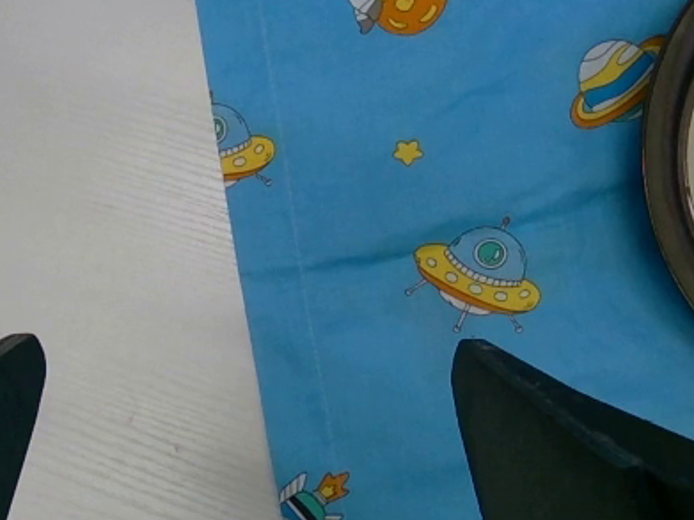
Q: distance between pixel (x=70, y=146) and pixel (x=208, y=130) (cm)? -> It's about 6.4 cm.
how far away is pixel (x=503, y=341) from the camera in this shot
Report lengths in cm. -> That's 31.5 cm.
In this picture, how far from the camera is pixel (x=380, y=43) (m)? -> Roughly 0.320 m from the viewpoint.
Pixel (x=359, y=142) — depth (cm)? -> I'd estimate 31.6 cm.
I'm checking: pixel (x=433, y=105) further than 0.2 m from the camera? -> yes
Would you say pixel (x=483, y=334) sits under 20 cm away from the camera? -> no
